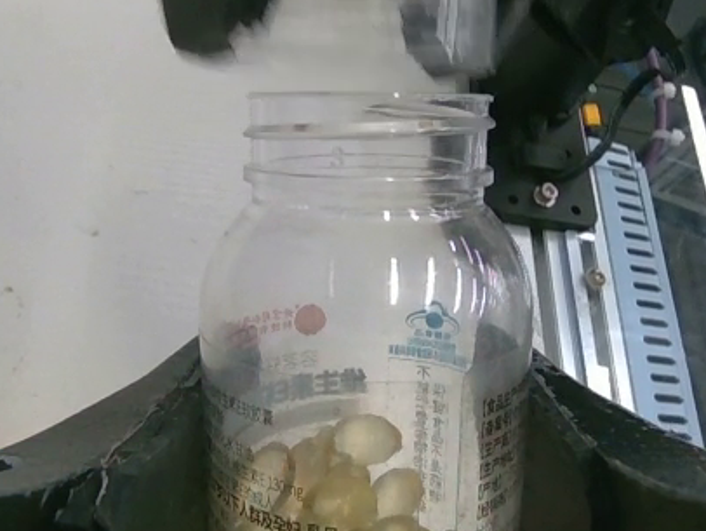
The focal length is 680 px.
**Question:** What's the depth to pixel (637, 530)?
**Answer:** ~6 cm

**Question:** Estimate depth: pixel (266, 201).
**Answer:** ~9 cm

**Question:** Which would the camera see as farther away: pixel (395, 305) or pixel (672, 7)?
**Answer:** pixel (672, 7)

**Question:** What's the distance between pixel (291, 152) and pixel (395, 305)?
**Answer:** ~2 cm

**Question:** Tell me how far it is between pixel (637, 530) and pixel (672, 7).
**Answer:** ~31 cm

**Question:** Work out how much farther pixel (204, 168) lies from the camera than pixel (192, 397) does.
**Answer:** ~24 cm

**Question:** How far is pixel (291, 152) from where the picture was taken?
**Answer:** ~8 cm

